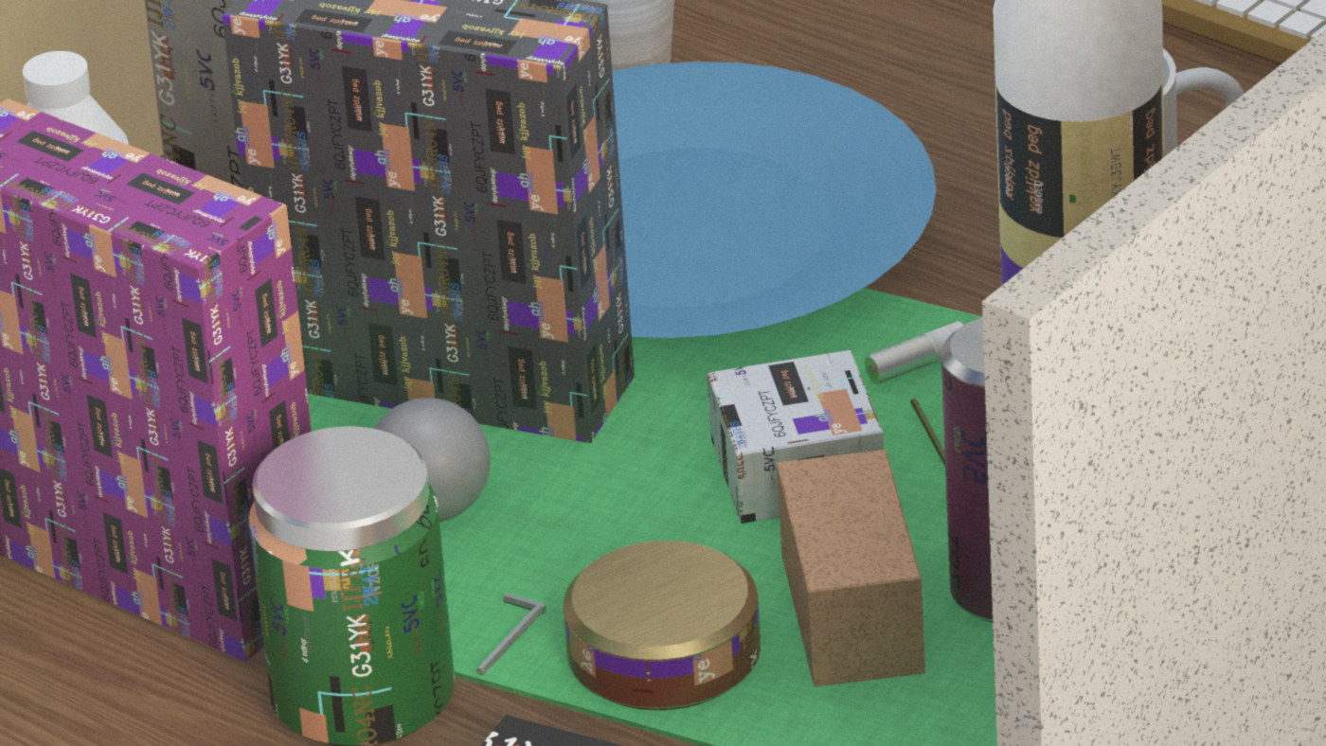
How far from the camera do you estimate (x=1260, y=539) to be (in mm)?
2275

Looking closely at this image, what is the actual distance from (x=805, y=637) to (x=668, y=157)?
41.0 centimetres

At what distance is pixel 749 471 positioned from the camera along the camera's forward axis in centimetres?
273.4

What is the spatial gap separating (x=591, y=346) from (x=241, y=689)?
242 mm

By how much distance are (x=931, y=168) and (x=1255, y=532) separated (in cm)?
69.6

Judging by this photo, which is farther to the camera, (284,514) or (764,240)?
(764,240)

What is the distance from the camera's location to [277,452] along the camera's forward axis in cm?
260.7

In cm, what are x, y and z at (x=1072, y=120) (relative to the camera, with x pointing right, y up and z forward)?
(18.4, 11.3, 273.2)

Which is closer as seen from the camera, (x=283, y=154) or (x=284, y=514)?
(x=284, y=514)

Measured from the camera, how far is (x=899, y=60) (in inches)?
120.95

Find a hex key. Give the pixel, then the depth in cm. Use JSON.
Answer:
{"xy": [516, 632], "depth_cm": 268.6}

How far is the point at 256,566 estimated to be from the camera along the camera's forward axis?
102.50 inches

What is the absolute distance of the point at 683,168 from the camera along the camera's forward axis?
2.99 meters

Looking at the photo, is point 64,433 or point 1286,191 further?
point 64,433

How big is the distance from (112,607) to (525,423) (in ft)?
0.71

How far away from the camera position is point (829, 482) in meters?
2.68

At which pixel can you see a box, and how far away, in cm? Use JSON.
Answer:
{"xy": [851, 568], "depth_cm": 262.9}

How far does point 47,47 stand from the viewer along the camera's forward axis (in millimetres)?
3266

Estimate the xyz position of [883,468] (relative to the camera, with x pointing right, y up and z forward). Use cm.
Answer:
(9.7, -4.2, 268.8)
